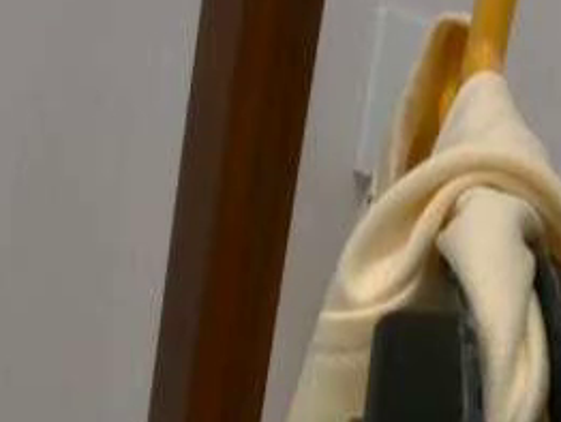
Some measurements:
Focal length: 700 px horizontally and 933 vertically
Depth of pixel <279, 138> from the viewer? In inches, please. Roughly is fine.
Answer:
Approximately 11 inches.
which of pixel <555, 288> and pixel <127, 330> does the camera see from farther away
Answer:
Pixel <127, 330>.
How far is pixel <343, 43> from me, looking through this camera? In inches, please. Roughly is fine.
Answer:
Approximately 20 inches.
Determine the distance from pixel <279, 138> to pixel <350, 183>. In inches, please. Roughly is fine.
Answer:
Approximately 9 inches.
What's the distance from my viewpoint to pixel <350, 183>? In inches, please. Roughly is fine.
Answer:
Approximately 20 inches.
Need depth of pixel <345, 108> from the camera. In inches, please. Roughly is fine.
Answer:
Approximately 20 inches.
